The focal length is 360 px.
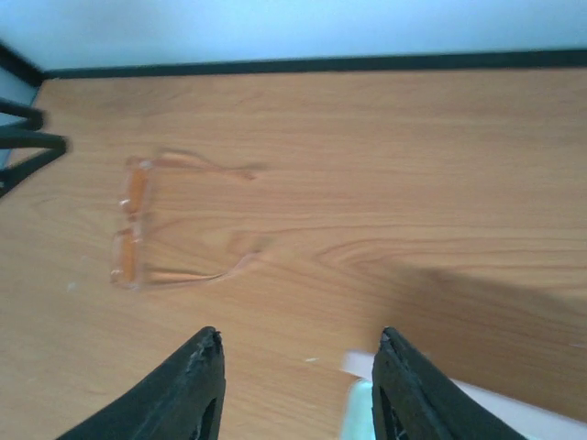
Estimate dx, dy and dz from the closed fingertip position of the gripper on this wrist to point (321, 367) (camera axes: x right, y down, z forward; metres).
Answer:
(0.022, 0.091, 0.201)

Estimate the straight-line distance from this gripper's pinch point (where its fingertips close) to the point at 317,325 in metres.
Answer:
0.221

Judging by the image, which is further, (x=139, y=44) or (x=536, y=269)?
(x=139, y=44)

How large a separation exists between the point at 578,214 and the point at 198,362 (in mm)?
305

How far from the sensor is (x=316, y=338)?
0.305 meters

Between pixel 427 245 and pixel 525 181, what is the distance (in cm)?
9.2

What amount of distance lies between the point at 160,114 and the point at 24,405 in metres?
0.364

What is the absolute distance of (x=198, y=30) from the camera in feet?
1.403

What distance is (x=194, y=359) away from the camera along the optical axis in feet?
0.239

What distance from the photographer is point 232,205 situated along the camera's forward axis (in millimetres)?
373

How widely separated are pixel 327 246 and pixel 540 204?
0.172 m

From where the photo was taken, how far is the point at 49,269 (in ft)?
1.430

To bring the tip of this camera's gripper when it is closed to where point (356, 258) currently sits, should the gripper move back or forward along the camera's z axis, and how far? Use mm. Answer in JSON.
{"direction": "forward", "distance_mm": 218}

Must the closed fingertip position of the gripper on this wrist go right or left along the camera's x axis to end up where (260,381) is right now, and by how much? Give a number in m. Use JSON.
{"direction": "left", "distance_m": 0.029}

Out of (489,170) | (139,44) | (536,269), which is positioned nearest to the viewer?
(536,269)

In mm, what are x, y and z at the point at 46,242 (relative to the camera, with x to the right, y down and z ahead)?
(-315, 31, 453)

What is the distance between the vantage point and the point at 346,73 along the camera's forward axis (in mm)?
373

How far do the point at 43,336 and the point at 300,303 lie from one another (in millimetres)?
312

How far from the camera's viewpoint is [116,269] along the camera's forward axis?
40.0 centimetres

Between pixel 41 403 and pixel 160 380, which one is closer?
pixel 160 380

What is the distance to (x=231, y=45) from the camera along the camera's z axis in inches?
17.23

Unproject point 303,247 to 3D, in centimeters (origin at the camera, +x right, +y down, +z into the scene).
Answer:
(0.9, 2.7, 33.3)

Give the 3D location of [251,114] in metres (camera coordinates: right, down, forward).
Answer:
(-0.046, -0.116, 0.401)

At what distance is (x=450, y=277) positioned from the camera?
0.930 feet

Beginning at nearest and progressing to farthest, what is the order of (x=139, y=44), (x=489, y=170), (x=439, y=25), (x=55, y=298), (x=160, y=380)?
(x=160, y=380) → (x=489, y=170) → (x=439, y=25) → (x=55, y=298) → (x=139, y=44)

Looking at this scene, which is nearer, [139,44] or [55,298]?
[55,298]

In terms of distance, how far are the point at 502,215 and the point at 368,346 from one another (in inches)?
5.89
